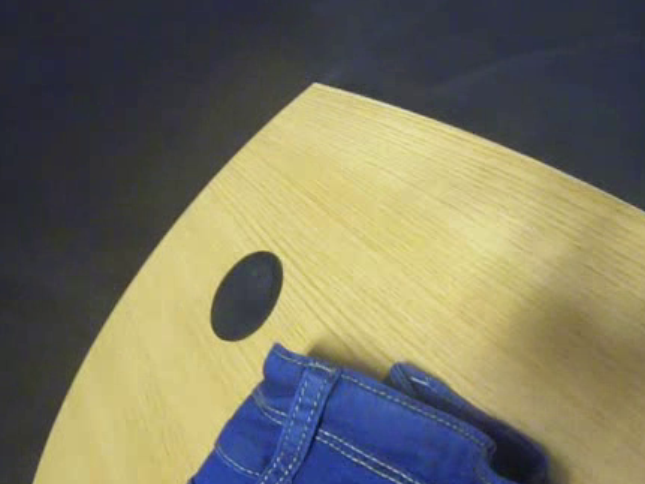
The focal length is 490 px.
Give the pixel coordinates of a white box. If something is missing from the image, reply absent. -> absent
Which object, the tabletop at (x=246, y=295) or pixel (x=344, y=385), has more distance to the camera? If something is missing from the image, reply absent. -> the tabletop at (x=246, y=295)
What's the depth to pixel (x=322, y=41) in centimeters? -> around 33.5 cm
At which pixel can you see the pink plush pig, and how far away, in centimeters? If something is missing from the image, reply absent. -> absent
